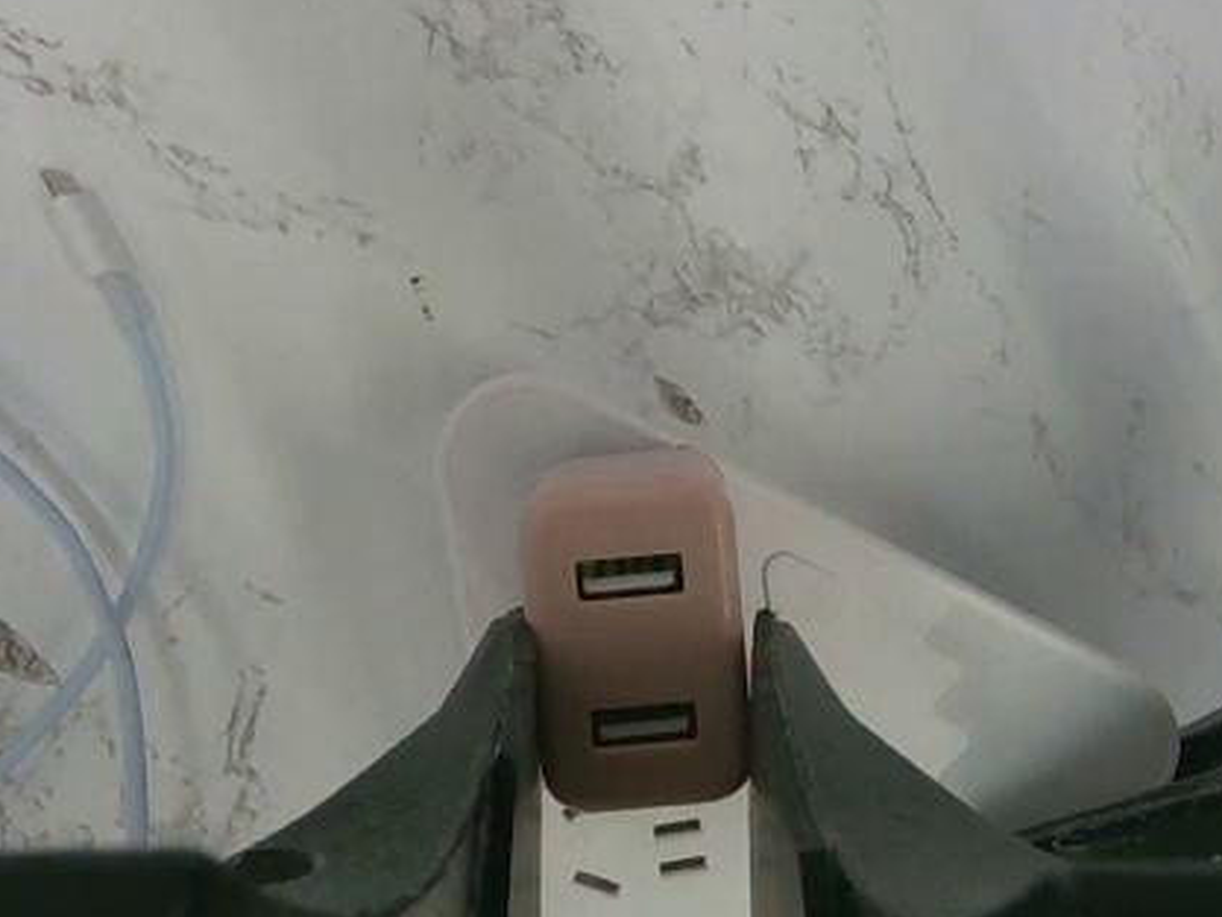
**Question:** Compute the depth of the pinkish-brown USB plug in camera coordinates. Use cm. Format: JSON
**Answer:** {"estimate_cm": 13.2}

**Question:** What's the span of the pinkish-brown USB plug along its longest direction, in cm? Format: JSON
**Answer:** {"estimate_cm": 4.1}

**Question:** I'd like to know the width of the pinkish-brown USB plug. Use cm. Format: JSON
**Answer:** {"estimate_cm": 2.4}

